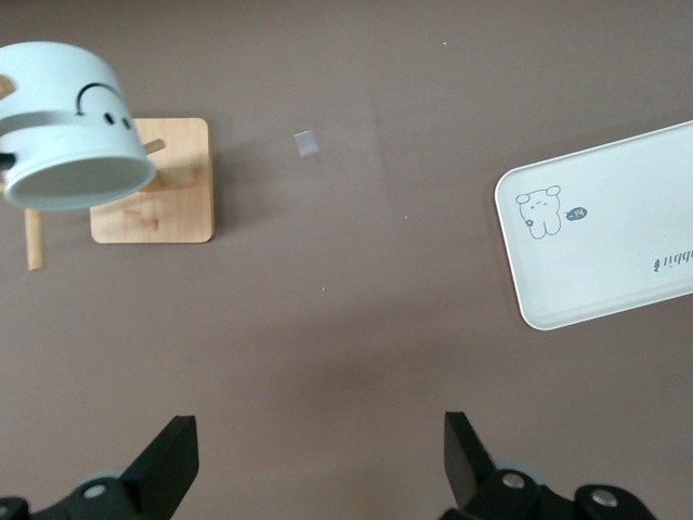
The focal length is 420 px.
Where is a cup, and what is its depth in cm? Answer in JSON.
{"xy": [66, 130], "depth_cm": 27.1}
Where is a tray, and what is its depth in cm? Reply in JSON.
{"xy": [606, 238], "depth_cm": 55.0}
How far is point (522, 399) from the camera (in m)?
0.57
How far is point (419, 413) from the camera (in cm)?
57.7
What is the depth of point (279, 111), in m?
0.54
